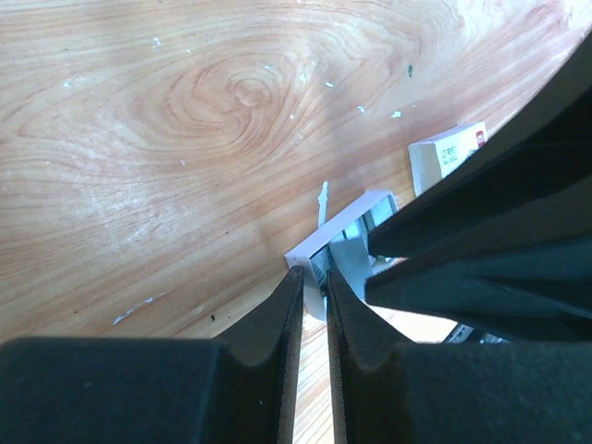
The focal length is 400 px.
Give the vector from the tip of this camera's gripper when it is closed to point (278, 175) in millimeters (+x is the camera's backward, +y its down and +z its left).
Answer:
(-1, -37, 13)

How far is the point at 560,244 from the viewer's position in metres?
0.087

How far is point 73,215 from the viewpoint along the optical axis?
0.353ft

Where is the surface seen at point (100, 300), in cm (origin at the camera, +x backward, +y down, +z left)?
(-11.3, 2.2, 5.4)

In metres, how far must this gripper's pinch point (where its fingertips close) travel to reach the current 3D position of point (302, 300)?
0.021

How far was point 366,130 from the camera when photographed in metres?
0.180

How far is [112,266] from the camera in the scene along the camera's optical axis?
0.114 meters

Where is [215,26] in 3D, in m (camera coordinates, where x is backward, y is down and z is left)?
(-0.130, -0.063, 0.026)

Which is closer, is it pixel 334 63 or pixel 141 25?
pixel 141 25

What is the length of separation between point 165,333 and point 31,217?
5.0 centimetres

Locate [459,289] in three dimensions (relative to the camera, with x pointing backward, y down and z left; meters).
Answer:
(-0.116, 0.020, -0.048)

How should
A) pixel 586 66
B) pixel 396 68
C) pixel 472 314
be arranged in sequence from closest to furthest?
pixel 586 66, pixel 472 314, pixel 396 68

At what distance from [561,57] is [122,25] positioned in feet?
1.229

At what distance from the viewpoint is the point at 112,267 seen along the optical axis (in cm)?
11.4

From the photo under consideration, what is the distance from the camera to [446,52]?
0.219 m

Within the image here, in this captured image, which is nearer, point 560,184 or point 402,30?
point 560,184

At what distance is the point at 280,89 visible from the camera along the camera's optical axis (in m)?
0.148

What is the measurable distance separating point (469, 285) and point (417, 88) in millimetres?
126

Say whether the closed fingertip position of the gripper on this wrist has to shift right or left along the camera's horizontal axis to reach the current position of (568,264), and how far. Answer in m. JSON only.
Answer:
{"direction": "right", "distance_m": 0.063}

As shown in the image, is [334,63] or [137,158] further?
[334,63]

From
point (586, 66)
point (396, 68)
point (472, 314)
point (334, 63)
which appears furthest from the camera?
point (396, 68)

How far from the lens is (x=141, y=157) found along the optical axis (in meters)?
0.118

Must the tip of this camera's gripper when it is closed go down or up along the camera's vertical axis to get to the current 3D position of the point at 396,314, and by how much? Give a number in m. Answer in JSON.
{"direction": "down", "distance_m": 0.027}

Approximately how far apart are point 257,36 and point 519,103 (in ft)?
0.763

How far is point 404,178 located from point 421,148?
17 millimetres

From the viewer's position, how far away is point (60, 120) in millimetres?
104
